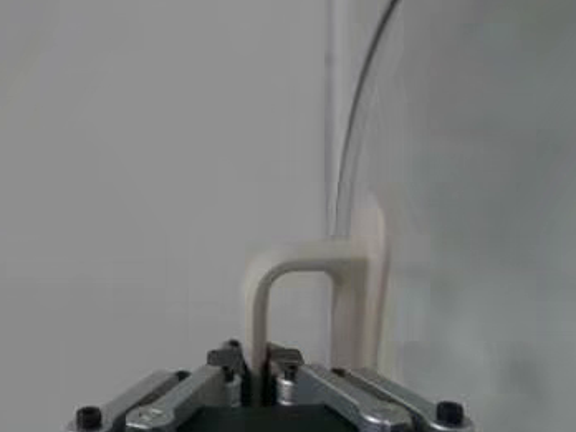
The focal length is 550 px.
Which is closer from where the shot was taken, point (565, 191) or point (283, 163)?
point (565, 191)

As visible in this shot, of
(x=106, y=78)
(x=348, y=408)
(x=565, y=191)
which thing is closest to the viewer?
(x=348, y=408)

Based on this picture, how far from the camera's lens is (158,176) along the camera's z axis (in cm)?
53.7

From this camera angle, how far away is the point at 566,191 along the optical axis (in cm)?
22.6

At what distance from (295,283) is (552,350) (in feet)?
1.219

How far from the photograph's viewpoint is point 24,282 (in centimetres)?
53.4

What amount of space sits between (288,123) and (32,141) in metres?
0.252

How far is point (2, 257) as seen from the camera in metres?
0.524

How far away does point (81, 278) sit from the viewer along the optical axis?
1.788 ft

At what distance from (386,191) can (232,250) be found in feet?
0.695

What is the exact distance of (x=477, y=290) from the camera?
0.967ft

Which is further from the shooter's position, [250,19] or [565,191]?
[250,19]

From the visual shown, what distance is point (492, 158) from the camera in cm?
27.5

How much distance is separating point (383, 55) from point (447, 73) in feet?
0.330

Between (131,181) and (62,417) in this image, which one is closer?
(131,181)

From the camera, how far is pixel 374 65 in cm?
42.2

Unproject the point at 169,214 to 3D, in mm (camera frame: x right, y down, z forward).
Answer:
(-122, -2, 548)

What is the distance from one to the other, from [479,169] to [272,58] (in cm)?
29.9

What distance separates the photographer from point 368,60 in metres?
0.438

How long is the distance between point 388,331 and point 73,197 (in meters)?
0.324

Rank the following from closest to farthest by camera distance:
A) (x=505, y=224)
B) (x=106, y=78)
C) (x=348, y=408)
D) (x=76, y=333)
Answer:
(x=348, y=408)
(x=505, y=224)
(x=106, y=78)
(x=76, y=333)

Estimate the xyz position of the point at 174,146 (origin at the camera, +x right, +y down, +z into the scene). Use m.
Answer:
(-0.113, -0.069, 0.533)

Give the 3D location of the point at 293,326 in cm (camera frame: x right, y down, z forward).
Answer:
(0.5, 12.2, 60.5)
